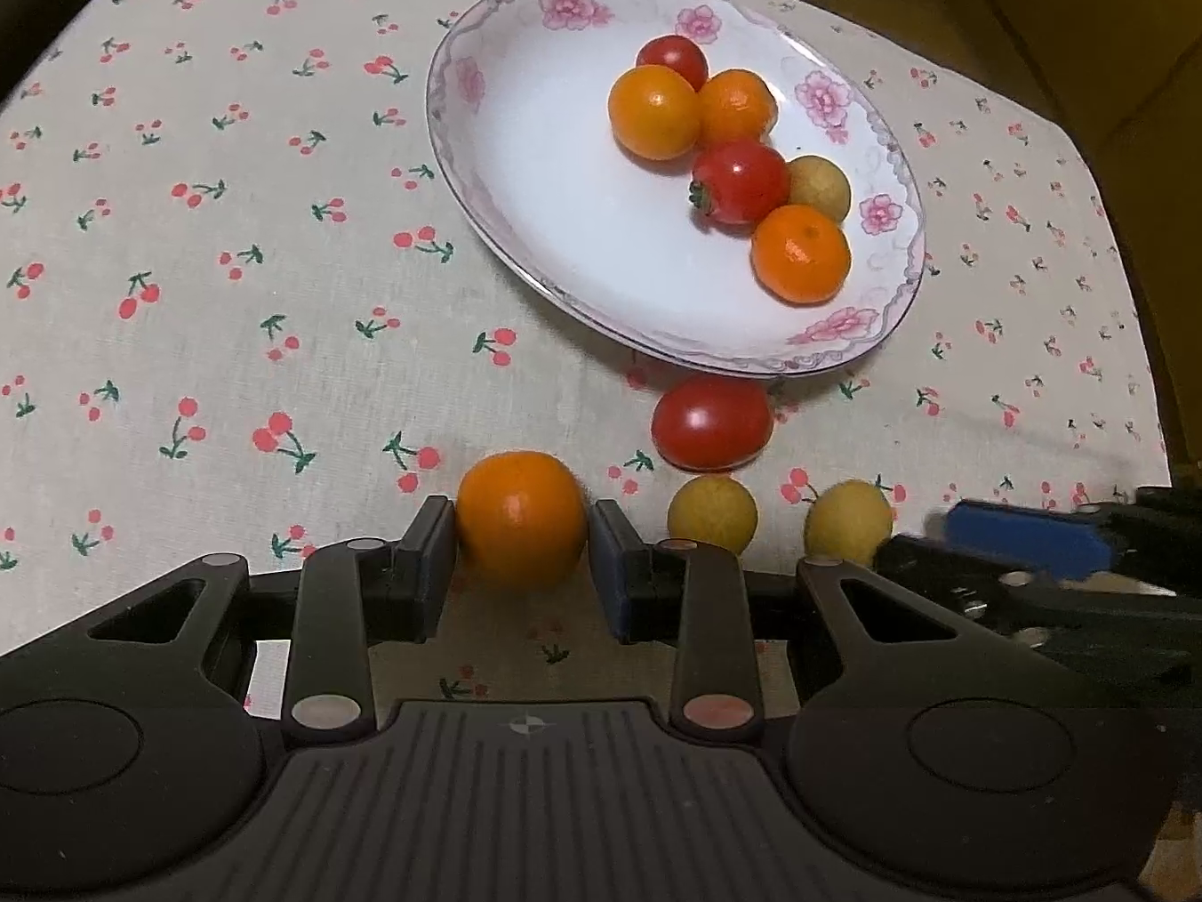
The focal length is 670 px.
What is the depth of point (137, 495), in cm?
16.1
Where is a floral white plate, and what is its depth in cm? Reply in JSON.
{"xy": [529, 223], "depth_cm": 20.8}
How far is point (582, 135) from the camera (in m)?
0.234
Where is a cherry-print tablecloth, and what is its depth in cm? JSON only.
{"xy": [172, 205], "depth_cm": 19.9}
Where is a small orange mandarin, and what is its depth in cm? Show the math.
Pixel: (521, 519)
Edge pixels: (521, 451), (521, 589)
Size in the image = 589 − 451 = 138 px
True size ≈ 3.2 cm
Distance from the camera = focal length × true size ÷ size in the image = 670 × 3.2 ÷ 138 = 15.5 cm
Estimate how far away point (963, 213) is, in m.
0.272
